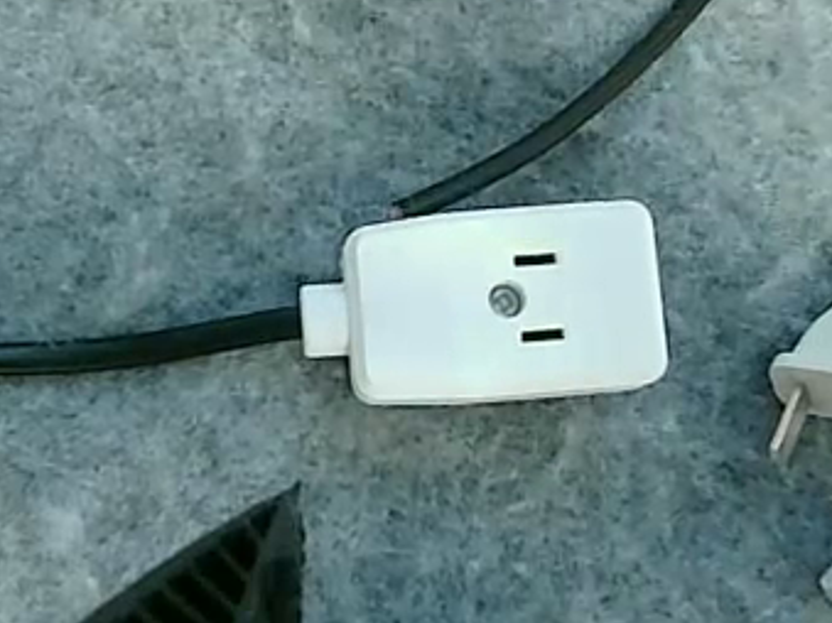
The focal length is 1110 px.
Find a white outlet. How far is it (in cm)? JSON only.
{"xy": [506, 302], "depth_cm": 19.3}
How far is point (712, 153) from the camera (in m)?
0.23
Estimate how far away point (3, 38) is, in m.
0.23
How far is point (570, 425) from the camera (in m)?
0.21
